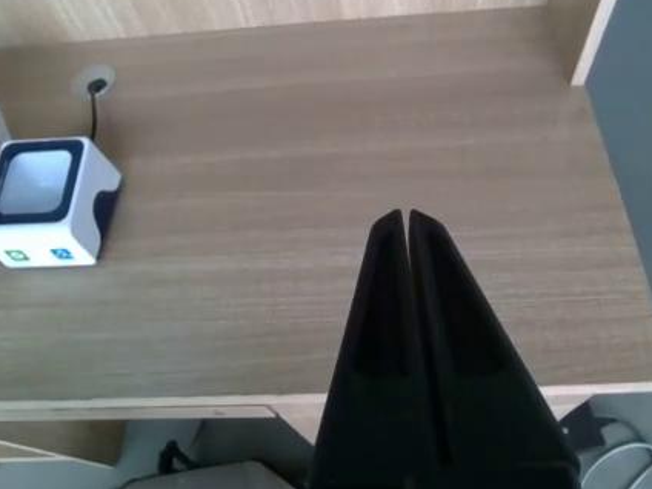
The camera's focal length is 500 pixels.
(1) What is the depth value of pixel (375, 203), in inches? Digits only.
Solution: 19.4
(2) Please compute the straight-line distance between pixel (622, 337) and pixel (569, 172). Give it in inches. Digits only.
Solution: 6.8
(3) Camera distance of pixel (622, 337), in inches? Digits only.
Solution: 15.8
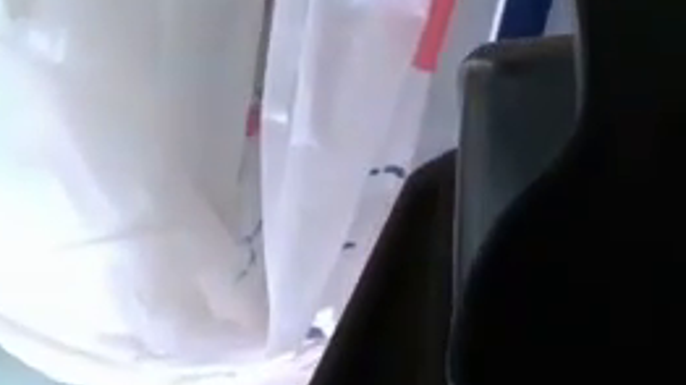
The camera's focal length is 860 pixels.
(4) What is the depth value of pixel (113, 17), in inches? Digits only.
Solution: 14.5
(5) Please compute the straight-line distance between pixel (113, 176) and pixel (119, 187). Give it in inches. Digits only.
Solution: 0.2
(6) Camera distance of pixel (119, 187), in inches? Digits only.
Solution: 13.6
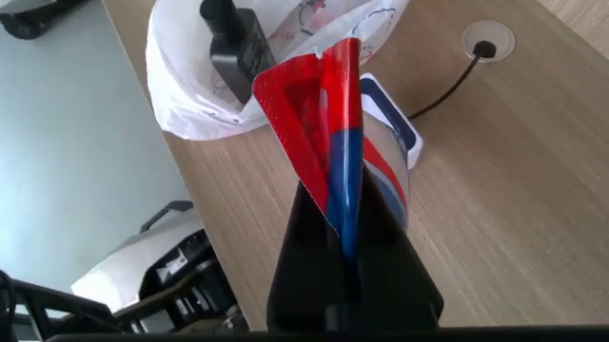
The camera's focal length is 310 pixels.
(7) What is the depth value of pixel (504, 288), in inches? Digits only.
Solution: 11.6
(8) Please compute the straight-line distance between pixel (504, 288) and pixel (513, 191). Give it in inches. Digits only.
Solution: 3.9
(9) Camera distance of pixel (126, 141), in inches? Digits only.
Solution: 49.8
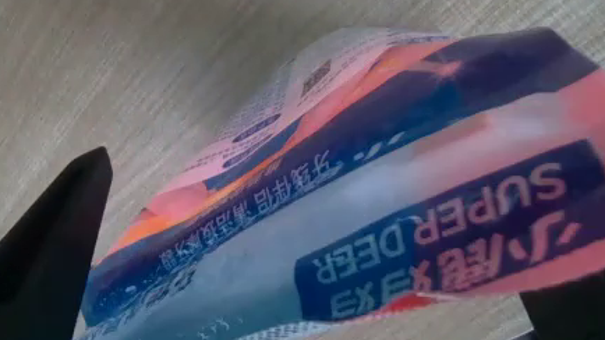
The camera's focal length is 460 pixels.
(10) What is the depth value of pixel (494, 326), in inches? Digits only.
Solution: 10.0
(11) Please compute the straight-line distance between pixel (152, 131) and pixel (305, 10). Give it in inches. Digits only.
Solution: 4.4
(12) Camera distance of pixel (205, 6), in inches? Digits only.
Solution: 9.2
